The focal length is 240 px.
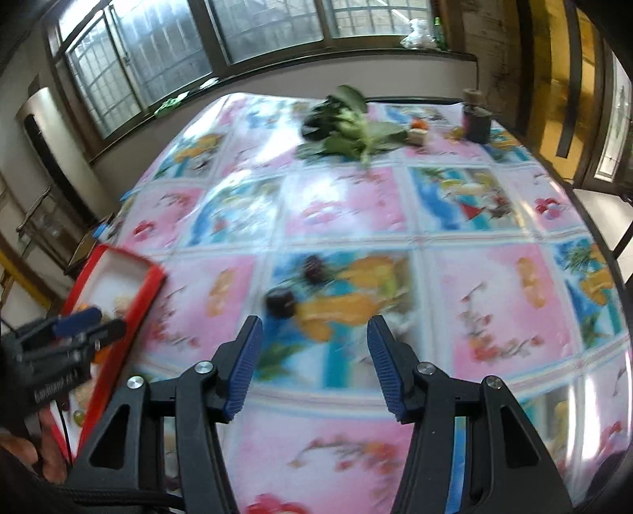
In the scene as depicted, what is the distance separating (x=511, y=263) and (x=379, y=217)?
0.146m

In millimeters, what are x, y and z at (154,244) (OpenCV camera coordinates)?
(-242, -24, 312)

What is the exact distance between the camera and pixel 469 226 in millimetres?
212

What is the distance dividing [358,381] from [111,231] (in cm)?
47.4

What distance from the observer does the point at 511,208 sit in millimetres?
211

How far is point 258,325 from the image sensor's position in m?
0.112

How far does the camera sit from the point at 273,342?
0.185 meters

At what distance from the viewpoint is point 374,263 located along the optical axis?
0.693 feet

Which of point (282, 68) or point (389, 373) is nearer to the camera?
point (389, 373)

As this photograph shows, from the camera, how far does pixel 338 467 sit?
0.381 ft

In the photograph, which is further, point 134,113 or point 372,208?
point 134,113

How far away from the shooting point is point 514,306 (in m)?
0.151

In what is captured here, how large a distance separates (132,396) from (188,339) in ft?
0.531

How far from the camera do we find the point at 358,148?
0.334 meters

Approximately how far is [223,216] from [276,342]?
197 millimetres

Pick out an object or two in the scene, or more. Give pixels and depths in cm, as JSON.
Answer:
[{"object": "dark round blob", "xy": [281, 303], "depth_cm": 18.4}, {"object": "tray", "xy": [119, 276], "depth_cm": 27.7}, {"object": "dark cup", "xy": [479, 122], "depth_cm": 28.3}]

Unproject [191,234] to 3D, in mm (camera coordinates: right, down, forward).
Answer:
(-166, -35, 301)

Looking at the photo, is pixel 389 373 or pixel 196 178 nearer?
pixel 389 373
